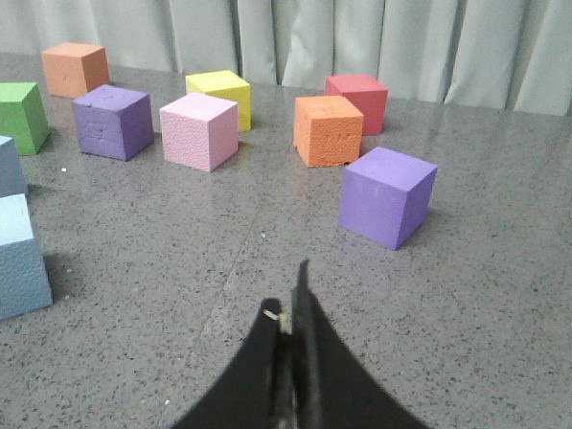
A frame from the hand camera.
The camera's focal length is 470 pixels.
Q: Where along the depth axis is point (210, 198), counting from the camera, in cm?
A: about 46.5 centimetres
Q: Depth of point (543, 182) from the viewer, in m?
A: about 0.528 metres
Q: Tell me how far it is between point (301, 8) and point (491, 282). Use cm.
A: about 49.6 centimetres
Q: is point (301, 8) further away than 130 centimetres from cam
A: nope
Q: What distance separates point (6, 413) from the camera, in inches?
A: about 10.6 inches
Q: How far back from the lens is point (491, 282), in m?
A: about 0.382 metres
